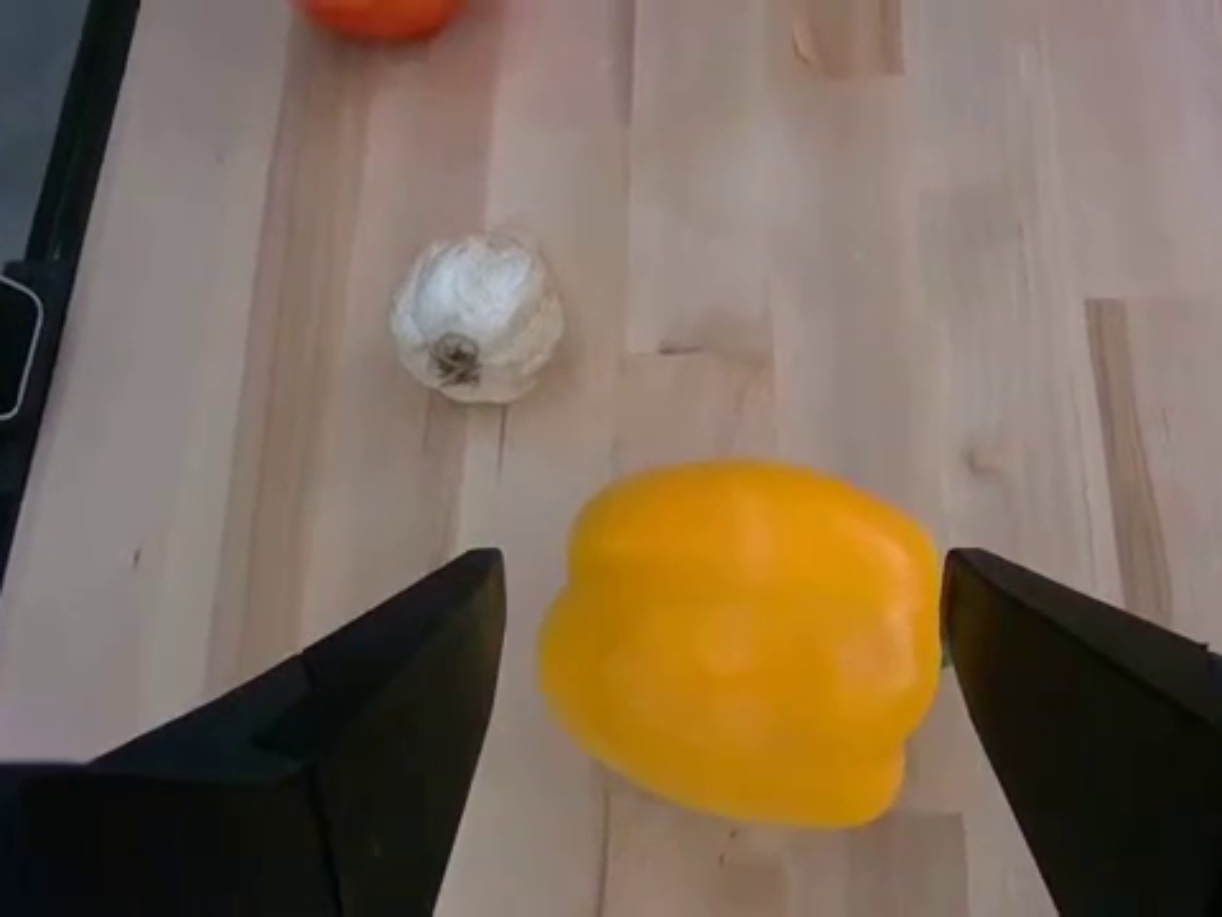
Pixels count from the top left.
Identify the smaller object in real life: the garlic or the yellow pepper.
garlic
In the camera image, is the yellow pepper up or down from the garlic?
down
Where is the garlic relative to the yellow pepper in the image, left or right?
left
